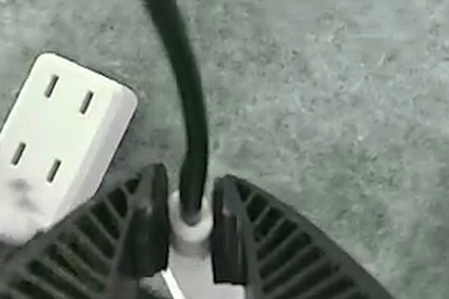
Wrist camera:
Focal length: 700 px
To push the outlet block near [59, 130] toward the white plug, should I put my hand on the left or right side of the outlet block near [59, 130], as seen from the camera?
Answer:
left
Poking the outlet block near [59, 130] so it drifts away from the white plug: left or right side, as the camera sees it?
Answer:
right
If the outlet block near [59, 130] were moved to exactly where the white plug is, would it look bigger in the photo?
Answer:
yes
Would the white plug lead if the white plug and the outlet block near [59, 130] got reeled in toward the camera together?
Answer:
yes
